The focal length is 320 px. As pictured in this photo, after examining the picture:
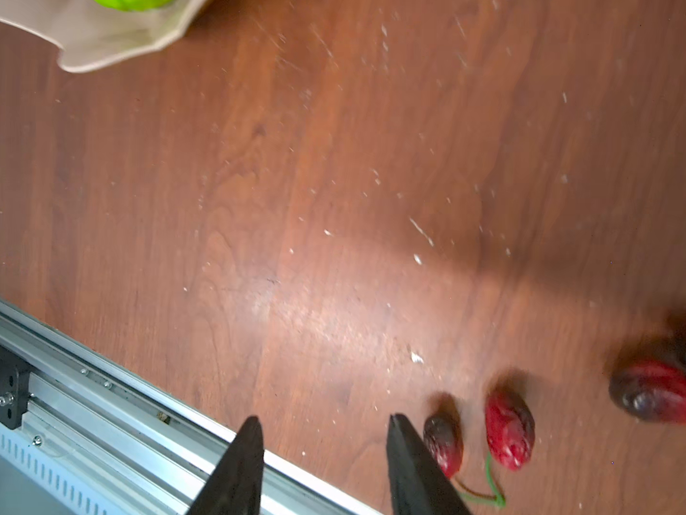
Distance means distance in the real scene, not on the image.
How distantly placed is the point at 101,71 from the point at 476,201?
0.966ft

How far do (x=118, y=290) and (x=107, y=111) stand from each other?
138 millimetres

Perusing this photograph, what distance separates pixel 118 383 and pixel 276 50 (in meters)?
0.316

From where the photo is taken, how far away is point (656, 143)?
157 millimetres

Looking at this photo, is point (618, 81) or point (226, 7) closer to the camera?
point (618, 81)

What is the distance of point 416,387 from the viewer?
0.204 m

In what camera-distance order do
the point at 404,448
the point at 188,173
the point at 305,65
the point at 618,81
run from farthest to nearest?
the point at 188,173, the point at 305,65, the point at 618,81, the point at 404,448

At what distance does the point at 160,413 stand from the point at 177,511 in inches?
3.00

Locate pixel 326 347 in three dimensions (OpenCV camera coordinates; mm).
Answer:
(-12, 56, 219)

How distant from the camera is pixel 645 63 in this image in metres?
0.154

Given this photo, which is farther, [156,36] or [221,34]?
[221,34]

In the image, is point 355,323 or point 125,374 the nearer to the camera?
point 355,323

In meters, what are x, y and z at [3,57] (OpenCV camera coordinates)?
(-0.314, -0.174, 0.278)

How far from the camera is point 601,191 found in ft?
0.541

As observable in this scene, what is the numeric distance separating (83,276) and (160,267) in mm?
92

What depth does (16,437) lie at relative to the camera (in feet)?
1.078

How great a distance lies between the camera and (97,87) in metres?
0.249

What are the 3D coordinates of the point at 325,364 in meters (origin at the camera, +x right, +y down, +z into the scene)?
(-0.013, 0.067, 0.220)

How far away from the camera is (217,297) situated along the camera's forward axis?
240 millimetres

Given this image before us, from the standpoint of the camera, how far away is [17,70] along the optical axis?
274 millimetres

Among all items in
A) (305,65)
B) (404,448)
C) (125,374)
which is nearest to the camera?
(404,448)

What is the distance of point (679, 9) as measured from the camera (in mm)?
149

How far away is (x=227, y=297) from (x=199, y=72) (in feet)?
0.494
